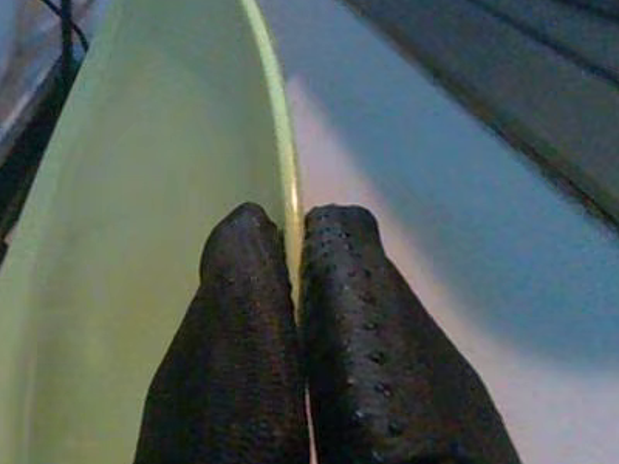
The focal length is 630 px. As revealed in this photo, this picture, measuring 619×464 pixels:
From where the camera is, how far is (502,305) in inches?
5.14

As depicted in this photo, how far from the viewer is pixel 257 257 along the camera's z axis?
0.08 metres

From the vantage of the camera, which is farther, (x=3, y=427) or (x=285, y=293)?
(x=3, y=427)

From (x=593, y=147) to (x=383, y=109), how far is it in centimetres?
6.9

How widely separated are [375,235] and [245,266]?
0.02 metres

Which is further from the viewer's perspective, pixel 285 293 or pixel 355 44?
pixel 355 44

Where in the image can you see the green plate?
[129,208]

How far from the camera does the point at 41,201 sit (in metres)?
0.23

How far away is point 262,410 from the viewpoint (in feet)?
0.20

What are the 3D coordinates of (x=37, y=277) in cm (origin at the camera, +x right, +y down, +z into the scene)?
(-9.9, 1.7, 21.9)

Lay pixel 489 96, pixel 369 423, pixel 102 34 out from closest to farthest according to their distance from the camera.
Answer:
1. pixel 369 423
2. pixel 489 96
3. pixel 102 34

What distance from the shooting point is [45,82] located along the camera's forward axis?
1.334 feet

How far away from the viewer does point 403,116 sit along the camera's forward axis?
179mm

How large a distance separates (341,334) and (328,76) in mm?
162

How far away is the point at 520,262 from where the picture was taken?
132 millimetres

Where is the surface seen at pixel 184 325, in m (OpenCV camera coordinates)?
(-0.015, 0.012, 0.076)

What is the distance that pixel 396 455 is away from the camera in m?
0.06
